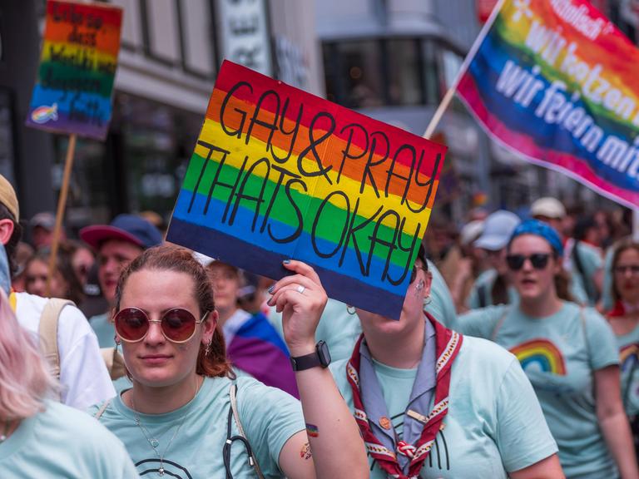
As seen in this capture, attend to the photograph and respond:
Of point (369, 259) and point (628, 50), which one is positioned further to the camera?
point (628, 50)

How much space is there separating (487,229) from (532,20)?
112 inches

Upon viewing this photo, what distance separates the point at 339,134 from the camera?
3.39 meters

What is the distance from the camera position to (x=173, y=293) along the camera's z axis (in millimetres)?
3117

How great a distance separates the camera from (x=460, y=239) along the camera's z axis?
47.6 ft

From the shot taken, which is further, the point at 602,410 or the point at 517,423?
the point at 602,410

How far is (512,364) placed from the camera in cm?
356

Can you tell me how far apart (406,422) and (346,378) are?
0.30m

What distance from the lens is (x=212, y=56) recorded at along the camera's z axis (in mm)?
17734

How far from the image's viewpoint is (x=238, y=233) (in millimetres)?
3240

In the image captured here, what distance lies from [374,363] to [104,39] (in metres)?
3.03

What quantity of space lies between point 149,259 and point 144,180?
15.0 metres

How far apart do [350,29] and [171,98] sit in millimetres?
22223

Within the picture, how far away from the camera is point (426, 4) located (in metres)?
38.1

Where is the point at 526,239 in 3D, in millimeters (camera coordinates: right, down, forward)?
(1051, 2, 5590)

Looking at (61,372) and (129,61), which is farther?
(129,61)

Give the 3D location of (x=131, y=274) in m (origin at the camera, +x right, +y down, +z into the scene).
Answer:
(-0.55, 0.10, 3.19)

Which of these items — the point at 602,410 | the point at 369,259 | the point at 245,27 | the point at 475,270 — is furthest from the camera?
the point at 245,27

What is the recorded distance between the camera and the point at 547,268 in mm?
5449

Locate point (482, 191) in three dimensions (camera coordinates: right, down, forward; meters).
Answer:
(7.02, -2.05, 47.22)

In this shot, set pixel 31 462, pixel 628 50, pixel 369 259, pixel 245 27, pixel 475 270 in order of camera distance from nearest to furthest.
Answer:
pixel 31 462 → pixel 369 259 → pixel 628 50 → pixel 475 270 → pixel 245 27

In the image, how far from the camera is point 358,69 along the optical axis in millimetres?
37344

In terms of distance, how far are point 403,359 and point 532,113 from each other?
332cm
